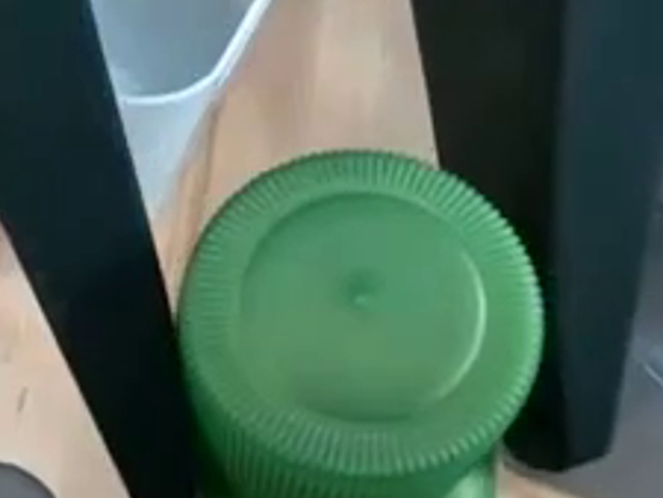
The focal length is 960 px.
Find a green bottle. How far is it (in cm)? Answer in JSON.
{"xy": [358, 296], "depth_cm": 5.9}
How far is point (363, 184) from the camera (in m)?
0.062
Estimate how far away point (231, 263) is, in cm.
6.0
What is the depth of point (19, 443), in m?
0.257
